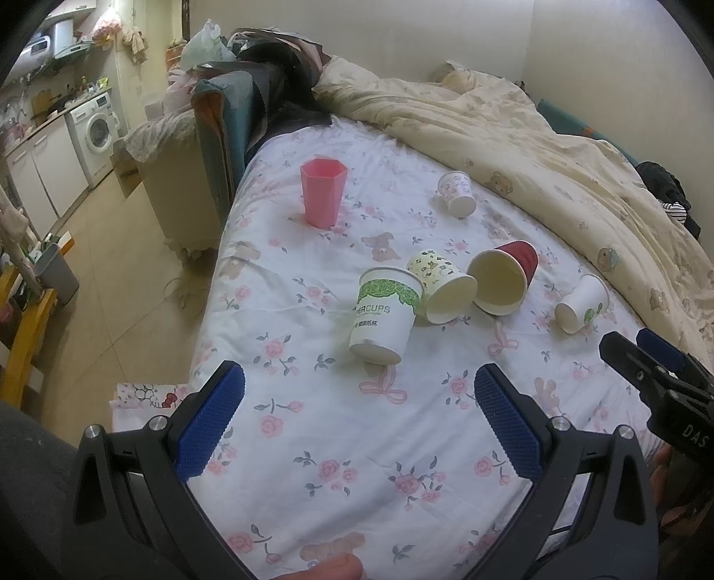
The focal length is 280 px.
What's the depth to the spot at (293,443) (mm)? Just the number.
204
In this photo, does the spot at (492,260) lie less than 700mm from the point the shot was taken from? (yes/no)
yes
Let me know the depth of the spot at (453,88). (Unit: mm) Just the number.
1007
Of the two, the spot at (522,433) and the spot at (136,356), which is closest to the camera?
spot at (522,433)
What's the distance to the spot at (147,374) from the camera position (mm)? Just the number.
667
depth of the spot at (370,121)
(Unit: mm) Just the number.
767
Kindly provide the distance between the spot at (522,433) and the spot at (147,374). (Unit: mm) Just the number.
985
